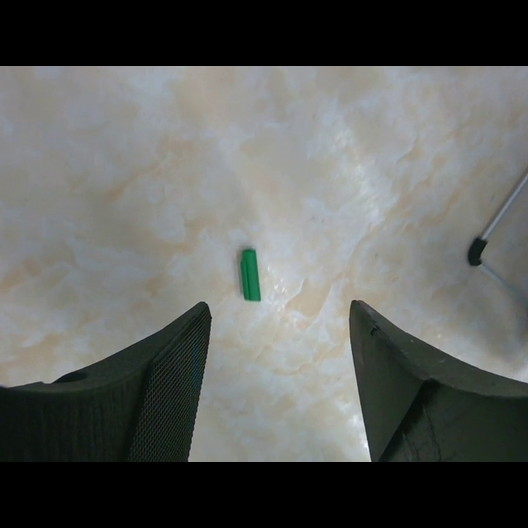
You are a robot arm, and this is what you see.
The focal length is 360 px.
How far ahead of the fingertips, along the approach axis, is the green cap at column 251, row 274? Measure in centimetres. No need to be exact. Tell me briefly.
I'd say 9cm.
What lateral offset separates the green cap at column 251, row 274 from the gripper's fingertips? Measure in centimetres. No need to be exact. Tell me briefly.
I'd say 2cm left.
